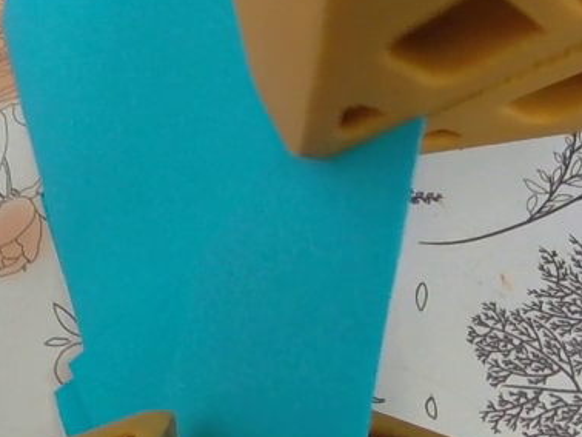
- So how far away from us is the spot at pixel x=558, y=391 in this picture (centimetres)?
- Roughly 11.7 centimetres.
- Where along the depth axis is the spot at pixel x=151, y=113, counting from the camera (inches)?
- About 4.3 inches.
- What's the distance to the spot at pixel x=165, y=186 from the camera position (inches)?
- Around 4.2 inches.
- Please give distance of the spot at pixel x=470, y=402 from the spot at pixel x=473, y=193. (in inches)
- Around 1.7 inches, point to point.
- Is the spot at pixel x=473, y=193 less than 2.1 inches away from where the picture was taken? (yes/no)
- no
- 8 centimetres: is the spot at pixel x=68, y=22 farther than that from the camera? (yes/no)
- yes
